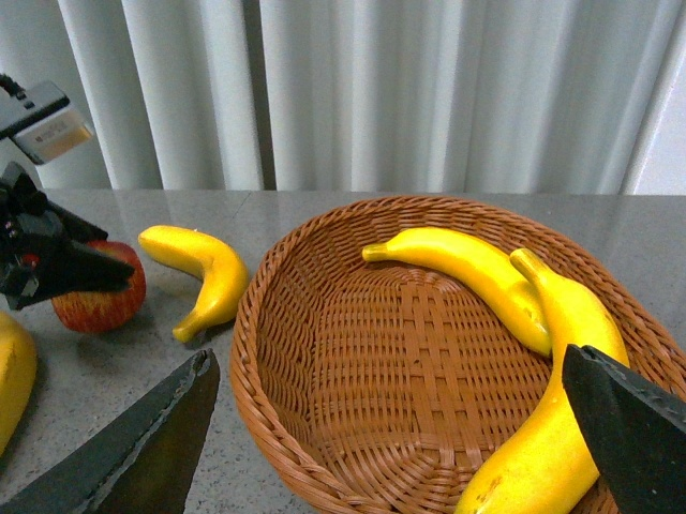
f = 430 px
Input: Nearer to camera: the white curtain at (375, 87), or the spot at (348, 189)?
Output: the white curtain at (375, 87)
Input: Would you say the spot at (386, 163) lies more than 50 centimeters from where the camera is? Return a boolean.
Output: true
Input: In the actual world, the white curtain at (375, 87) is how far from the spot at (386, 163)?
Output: approximately 11.5 centimeters
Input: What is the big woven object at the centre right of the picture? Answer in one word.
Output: Basket
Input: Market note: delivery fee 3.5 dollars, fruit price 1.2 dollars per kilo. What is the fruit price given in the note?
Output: 1.2 dollars per kilo
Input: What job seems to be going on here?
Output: Robot grippers seem to be picking up fruit from the table to put in the basket.
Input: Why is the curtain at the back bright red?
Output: It isn't red; it's whitish grey.
